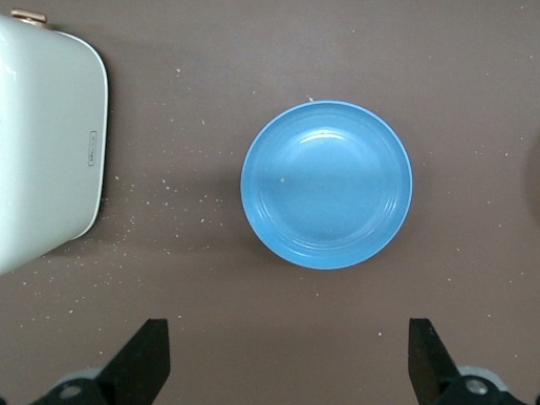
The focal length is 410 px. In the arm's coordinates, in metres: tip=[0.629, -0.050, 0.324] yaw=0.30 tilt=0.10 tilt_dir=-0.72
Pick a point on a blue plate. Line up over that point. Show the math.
Blue plate: at (326, 185)
Going straight down, the gripper lands at: (292, 179)
Gap right in the image ≈ 0.040 m
Gap up in the image ≈ -0.008 m
Image right, in the arm's axes = (cos(yaw), sin(yaw)) = (cos(0.30), sin(0.30)) = (0.955, 0.296)
Image up, in the arm's axes = (-sin(yaw), cos(yaw)) = (-0.296, 0.955)
Move = gap right * image right + gap up * image up = 0.040 * (0.955, 0.296) + (-0.008) * (-0.296, 0.955) = (0.041, 0.004) m
Goal = tip + move = (0.629, -0.050) + (0.041, 0.004) = (0.670, -0.046) m
Distance to move = sqrt(0.041^2 + 0.004^2) = 0.041 m
Already lined up (within 0.02 m)? 0.041 >= 0.02, so no
